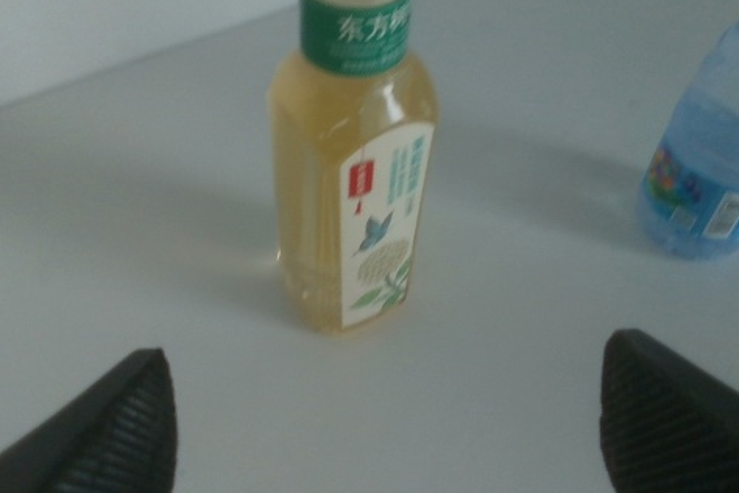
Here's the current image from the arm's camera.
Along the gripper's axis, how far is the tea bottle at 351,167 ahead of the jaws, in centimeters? 15.7 cm
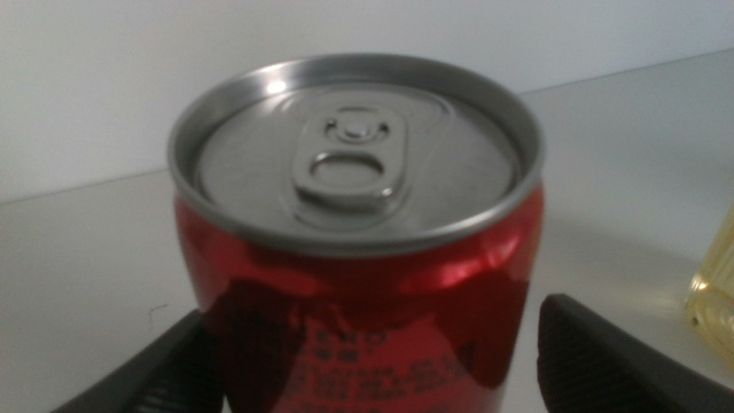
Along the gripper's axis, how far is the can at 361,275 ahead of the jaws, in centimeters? 10.4 cm
